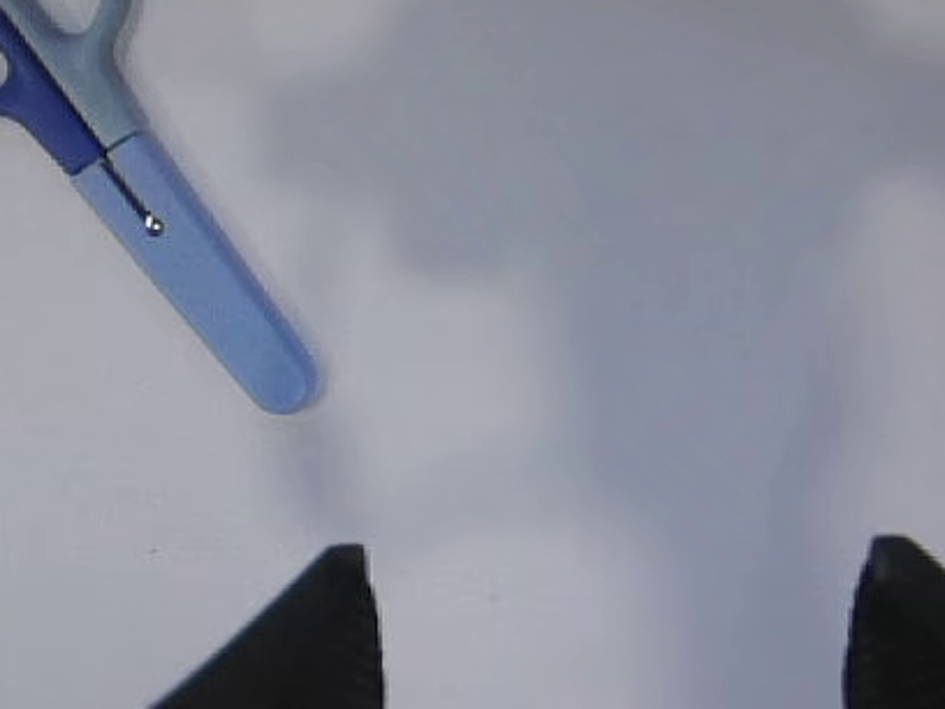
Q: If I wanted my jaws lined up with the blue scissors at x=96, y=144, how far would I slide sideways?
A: 109 mm to the left.
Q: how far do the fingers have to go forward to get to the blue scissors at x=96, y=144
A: 147 mm.
